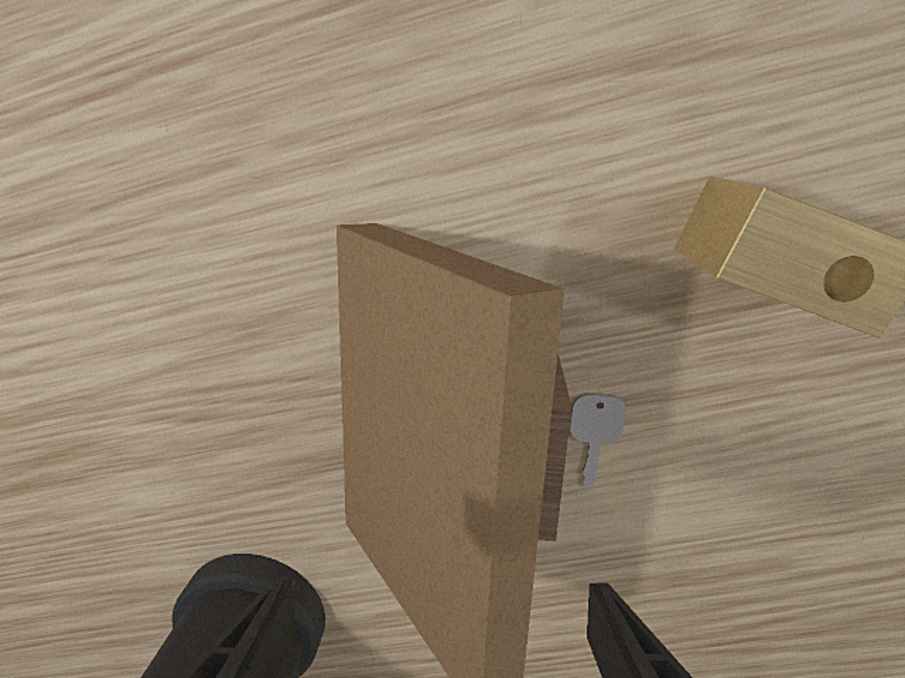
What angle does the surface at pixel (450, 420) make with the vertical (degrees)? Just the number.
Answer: 36
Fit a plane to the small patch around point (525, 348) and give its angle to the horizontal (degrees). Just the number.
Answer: 36
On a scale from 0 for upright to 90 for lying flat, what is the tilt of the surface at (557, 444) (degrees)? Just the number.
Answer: 90
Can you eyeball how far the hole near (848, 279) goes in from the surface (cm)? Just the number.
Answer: 1.1
